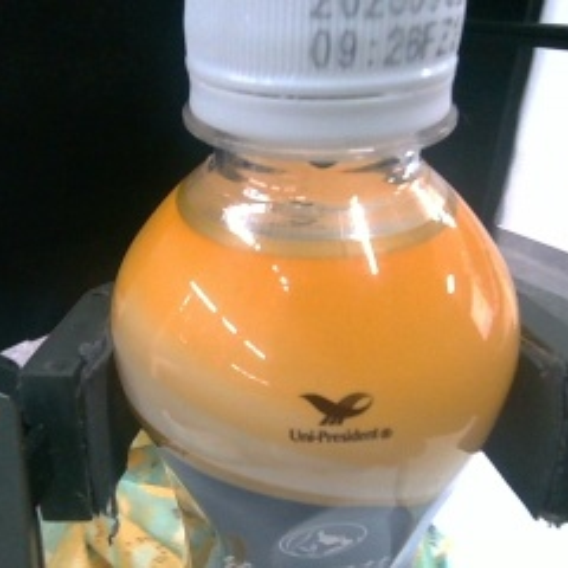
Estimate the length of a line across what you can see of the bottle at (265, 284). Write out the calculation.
Physical size ≈ 5.9 cm
Opposite edges: (117, 284), (512, 284)
Size in the image = 512 − 117 = 395 px
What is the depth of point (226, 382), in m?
0.064
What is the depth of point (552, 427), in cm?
7.3
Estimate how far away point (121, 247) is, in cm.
127.2
